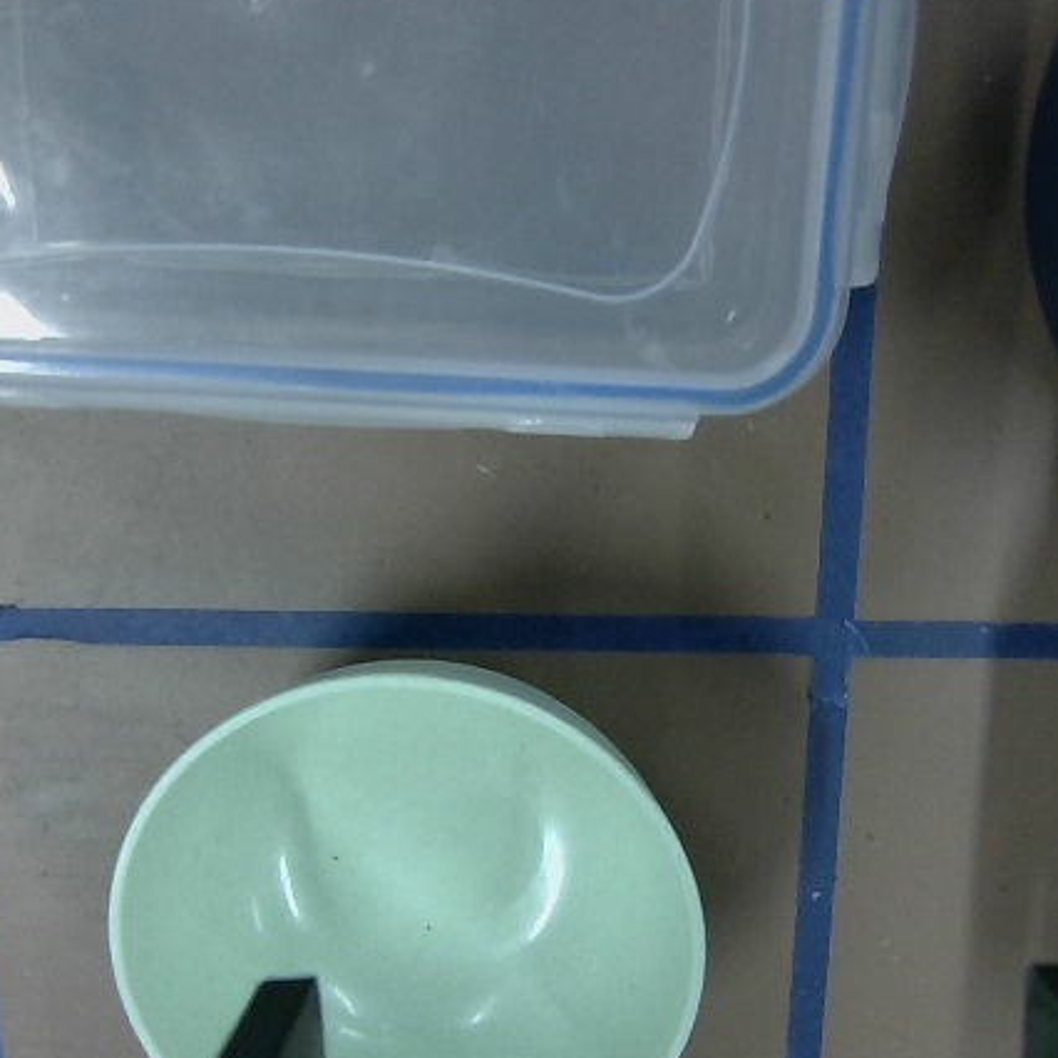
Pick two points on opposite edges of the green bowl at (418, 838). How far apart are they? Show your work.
True span ≈ 13.3 cm
Opposite edges: (110, 918), (701, 918)
Span in pixels = 701 - 110 = 591 px
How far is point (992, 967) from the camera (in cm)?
32.2
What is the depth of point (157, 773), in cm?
31.4
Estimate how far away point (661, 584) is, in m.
0.297
